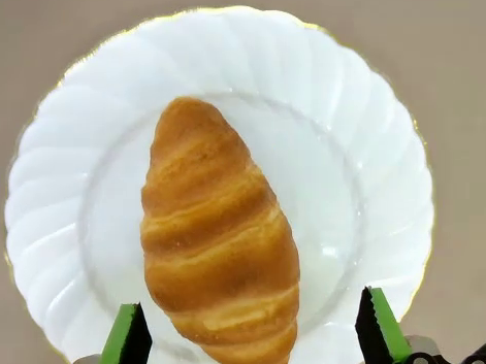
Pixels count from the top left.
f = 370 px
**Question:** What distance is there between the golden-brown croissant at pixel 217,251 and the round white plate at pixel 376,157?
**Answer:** 9.4 centimeters

